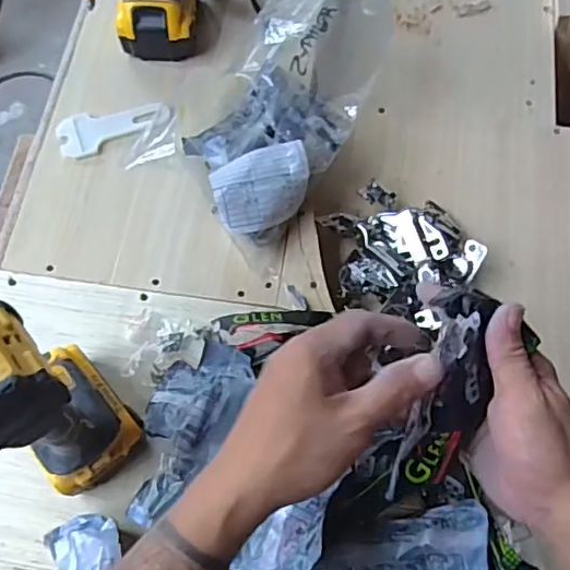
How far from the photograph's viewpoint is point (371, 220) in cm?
67.4

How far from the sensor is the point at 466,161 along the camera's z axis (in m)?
0.722

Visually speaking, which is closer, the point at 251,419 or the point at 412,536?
the point at 251,419

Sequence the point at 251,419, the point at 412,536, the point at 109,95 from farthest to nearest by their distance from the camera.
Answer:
the point at 109,95, the point at 412,536, the point at 251,419

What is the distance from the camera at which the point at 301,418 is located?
1.108ft

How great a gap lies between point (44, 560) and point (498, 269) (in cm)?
53.0

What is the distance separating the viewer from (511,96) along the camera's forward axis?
0.768 m

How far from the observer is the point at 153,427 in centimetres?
52.5

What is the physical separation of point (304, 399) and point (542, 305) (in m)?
0.415

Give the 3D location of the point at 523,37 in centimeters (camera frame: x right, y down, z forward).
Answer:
(30.3, -31.3, 79.9)

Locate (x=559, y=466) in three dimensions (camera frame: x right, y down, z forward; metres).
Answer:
(0.160, 0.106, 0.355)

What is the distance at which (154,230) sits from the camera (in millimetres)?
637

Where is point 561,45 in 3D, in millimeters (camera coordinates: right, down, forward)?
(358, -309, 814)

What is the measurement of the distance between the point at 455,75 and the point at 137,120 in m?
0.396

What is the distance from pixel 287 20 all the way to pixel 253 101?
11.6 cm

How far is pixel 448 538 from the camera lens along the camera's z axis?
1.558 feet

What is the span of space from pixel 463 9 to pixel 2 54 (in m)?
1.521

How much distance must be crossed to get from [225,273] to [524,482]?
0.349 meters

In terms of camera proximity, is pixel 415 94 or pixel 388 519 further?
pixel 415 94

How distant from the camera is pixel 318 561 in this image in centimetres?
46.6

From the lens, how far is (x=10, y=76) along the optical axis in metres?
1.874

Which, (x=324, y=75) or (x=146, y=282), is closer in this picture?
(x=146, y=282)

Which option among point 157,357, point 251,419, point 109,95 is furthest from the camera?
point 109,95
